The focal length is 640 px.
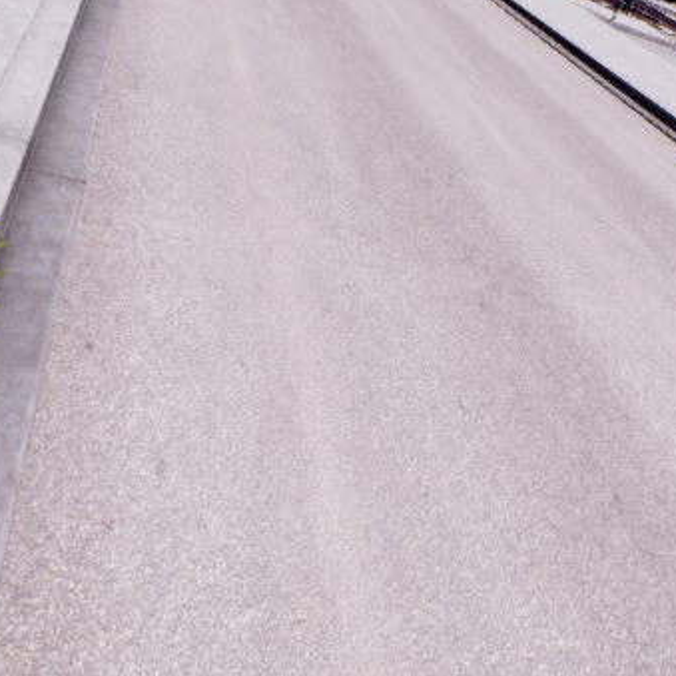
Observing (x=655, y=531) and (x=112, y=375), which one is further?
(x=655, y=531)

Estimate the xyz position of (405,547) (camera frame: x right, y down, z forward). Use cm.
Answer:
(32, 101, 328)

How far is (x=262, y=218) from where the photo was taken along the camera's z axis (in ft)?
16.4

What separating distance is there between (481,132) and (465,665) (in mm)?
7349

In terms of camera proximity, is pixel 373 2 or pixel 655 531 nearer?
pixel 655 531

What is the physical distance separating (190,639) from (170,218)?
2914mm

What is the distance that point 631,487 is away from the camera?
4.30 m

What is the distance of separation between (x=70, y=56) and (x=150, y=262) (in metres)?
3.04

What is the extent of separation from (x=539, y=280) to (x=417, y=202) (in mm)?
1365

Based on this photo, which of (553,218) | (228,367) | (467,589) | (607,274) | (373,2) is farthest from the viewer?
(373,2)

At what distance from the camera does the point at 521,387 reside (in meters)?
4.64

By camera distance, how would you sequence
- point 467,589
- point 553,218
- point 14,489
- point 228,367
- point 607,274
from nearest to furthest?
point 14,489, point 467,589, point 228,367, point 607,274, point 553,218

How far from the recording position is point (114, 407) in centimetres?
318

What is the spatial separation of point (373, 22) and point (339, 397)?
9.92m

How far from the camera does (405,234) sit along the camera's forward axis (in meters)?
5.71

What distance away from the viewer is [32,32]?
530 cm

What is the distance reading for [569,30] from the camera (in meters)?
18.0

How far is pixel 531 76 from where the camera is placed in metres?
12.7

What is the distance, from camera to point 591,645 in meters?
3.30

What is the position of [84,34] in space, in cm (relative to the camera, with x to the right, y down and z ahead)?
(-265, -318, 622)

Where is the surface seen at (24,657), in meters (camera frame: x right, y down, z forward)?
(-1.11, 1.11, 2.29)

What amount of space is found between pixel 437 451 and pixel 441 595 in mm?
883

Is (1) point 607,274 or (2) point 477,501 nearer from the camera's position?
(2) point 477,501
